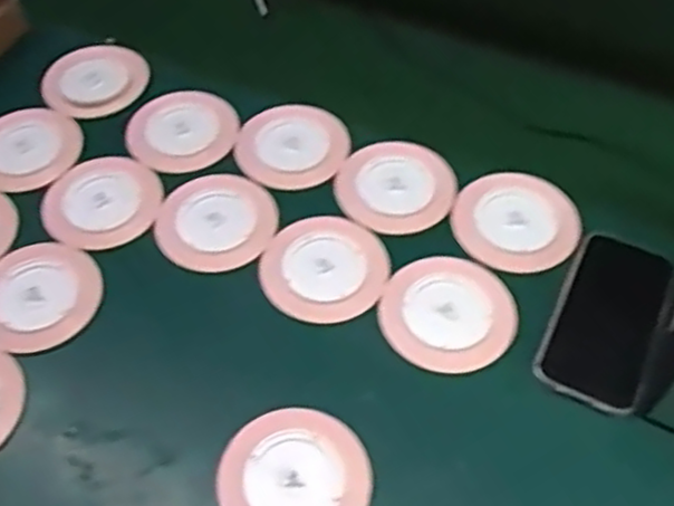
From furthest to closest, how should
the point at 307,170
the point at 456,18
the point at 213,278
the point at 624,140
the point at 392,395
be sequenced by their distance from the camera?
the point at 456,18
the point at 624,140
the point at 307,170
the point at 213,278
the point at 392,395

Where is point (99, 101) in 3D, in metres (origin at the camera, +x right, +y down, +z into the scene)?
(-0.231, -0.148, 0.750)

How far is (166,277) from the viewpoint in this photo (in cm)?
63.7

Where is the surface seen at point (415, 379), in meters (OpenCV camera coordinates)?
(0.058, 0.094, 0.585)

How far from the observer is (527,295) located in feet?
2.021

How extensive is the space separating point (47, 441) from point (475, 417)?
0.311m

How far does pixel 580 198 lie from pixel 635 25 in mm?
349

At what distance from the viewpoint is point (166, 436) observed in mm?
561

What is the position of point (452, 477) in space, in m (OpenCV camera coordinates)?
(0.080, 0.155, 0.546)

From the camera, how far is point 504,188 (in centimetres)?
67.8

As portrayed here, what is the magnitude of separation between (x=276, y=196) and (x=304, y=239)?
6.0cm

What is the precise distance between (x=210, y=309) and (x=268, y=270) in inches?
2.23

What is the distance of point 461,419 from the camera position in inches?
22.33

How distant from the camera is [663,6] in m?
1.025

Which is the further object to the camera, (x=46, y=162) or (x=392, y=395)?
(x=46, y=162)

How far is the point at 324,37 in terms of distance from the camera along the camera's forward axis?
97.9 cm

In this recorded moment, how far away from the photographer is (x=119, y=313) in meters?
0.618

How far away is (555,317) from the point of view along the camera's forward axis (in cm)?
60.3

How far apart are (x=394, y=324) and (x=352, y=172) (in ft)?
0.526

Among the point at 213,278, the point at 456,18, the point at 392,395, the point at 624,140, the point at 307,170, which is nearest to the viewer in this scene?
the point at 392,395

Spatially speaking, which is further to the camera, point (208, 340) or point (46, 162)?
point (46, 162)

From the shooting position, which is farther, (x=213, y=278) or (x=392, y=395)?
(x=213, y=278)

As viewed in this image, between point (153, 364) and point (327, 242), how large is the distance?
0.173 m
